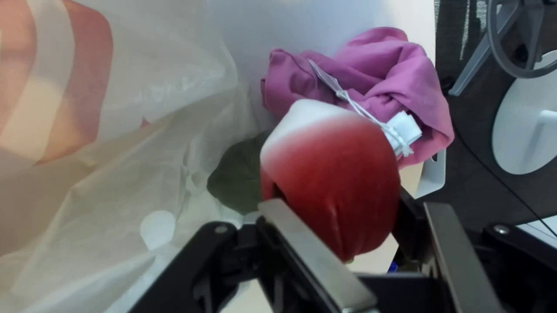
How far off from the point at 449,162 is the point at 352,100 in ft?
4.387

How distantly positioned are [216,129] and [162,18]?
0.299 ft

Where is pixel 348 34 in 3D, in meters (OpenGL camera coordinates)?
(0.059, 0.107, -0.276)

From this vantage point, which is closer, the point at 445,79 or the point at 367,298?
the point at 367,298

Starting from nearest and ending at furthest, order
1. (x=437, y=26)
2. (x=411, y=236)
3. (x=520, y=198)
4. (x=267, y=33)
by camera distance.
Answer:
(x=411, y=236) → (x=267, y=33) → (x=437, y=26) → (x=520, y=198)

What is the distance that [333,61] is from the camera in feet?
0.845

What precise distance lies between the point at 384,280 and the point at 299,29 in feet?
0.736

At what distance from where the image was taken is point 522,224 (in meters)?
1.695

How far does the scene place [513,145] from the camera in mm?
1444

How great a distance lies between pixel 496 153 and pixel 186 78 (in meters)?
1.583

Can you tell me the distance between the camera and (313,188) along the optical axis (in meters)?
0.129

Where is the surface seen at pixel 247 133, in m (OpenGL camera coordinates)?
(-0.028, 0.022, -0.277)

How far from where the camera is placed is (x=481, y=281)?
3.11 inches

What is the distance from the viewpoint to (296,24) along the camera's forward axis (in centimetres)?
25.9

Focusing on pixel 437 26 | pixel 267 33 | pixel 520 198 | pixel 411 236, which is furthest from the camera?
pixel 520 198

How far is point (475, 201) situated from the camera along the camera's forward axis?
5.006 ft

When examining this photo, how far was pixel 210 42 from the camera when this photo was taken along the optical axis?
0.246 meters

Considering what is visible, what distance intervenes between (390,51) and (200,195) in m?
0.199

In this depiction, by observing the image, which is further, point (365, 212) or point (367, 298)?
point (365, 212)

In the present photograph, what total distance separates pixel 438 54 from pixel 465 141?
0.415 meters

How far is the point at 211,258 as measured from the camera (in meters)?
0.098

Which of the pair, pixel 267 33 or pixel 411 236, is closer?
pixel 411 236

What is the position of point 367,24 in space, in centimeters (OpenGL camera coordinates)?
(7.6, 11.7, -27.7)
